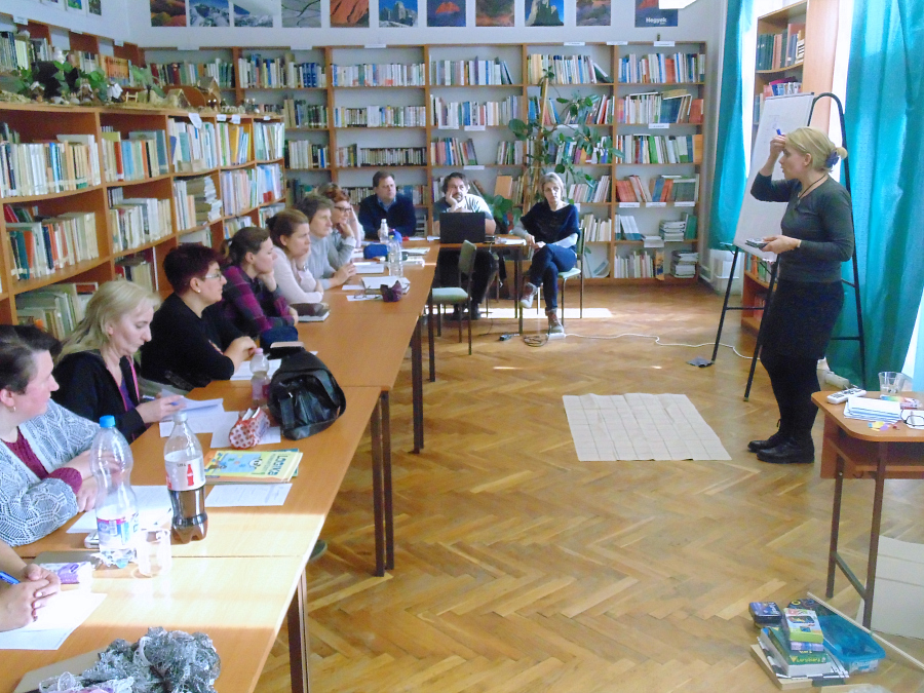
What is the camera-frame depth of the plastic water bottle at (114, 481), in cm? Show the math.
Edges: (107, 415), (122, 567)
Physical size across the view ≈ 33.0 cm
Apparent size = √((122 − 107)² + (567 − 415)²) = 153 px
Focal length ≈ 910 px
Depth = focal length × physical size ÷ apparent size = 910 × 33.0 ÷ 153 = 196.3 cm
